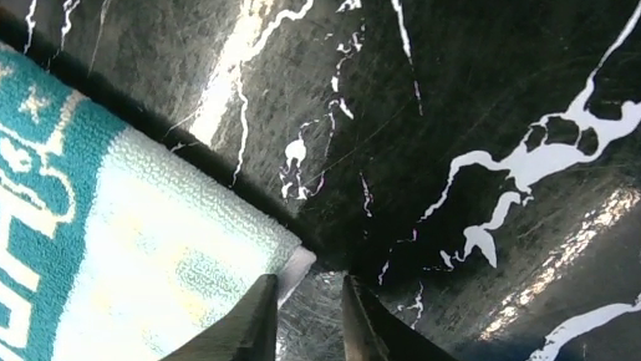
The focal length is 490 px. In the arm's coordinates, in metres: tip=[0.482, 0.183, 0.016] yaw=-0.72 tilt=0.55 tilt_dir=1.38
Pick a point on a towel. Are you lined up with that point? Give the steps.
Towel: at (74, 245)
Going straight down, the gripper lands at: (314, 275)
Offset right in the image ≈ -0.085 m
Offset up in the image ≈ 0.003 m
Image right, in the arm's axes = (cos(yaw), sin(yaw)) = (cos(-0.72), sin(-0.72)) = (0.752, -0.659)
Image up, in the arm's axes = (-sin(yaw), cos(yaw)) = (0.659, 0.752)
Move = offset right * image right + offset up * image up = -0.085 * (0.752, -0.659) + 0.003 * (0.659, 0.752) = (-0.062, 0.058) m
Target = tip + move = (0.482, 0.183) + (-0.062, 0.058) = (0.420, 0.241) m
Length of the move = sqrt((-0.062)^2 + 0.058^2) = 0.085 m
Lined up (within 0.02 m)? 0.085 >= 0.02, so no
